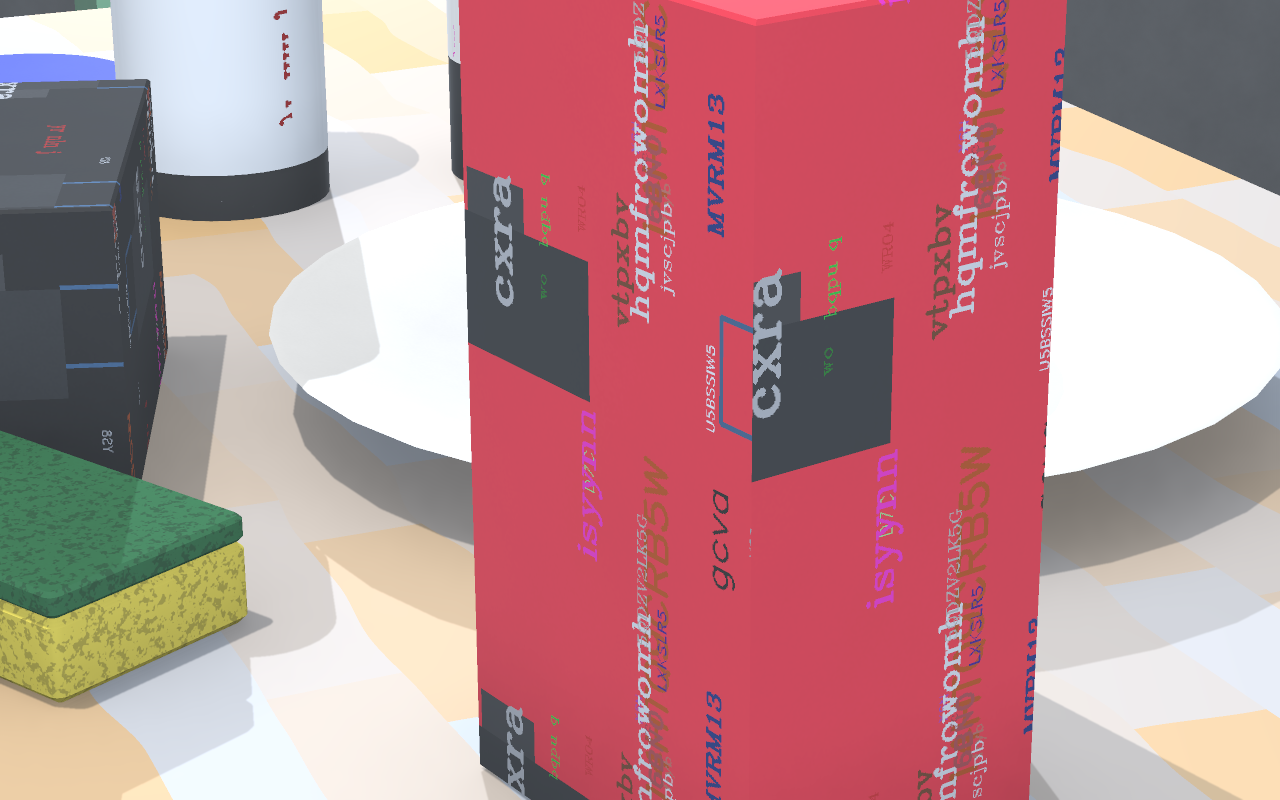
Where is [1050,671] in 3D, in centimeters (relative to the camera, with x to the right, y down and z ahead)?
(8.7, 5.8, 61.0)

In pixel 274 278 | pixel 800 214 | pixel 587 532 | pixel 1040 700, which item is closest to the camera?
pixel 800 214

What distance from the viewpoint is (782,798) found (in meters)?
0.499

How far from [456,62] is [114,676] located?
386mm

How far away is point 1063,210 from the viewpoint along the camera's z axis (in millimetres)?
850

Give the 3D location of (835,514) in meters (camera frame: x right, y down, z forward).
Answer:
(0.033, 0.019, 0.487)

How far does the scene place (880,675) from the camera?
1.655 feet

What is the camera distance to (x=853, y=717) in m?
0.503

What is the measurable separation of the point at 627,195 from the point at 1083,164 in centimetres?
51.6

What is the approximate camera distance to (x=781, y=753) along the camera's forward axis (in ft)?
1.625

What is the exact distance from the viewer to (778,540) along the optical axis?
1.577ft

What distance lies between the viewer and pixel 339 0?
121.9 cm

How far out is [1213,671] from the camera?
609mm

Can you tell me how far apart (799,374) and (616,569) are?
0.061 m

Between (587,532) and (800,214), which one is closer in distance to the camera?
(800,214)

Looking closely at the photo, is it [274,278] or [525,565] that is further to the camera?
[274,278]

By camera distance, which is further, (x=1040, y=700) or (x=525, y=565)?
(x=1040, y=700)

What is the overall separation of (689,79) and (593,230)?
4.3 cm

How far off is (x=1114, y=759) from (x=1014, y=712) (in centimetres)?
5.3

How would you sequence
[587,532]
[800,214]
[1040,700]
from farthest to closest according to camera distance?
1. [1040,700]
2. [587,532]
3. [800,214]

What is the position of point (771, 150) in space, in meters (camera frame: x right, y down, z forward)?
(0.021, -0.040, 0.455)

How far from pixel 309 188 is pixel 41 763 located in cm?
38.7

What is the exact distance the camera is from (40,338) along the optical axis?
2.207 ft
